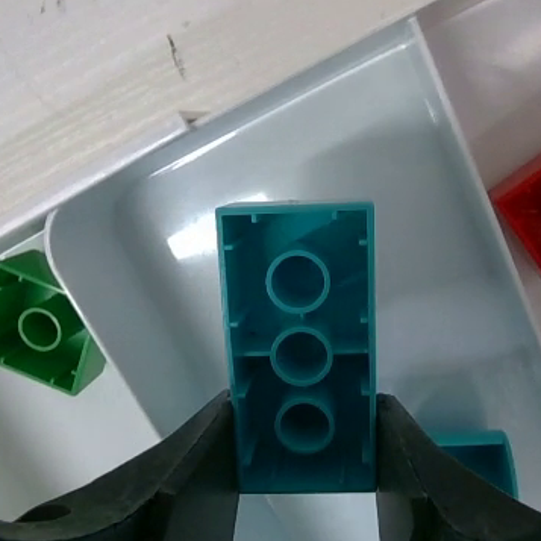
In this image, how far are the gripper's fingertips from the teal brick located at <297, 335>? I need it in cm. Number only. 2.4
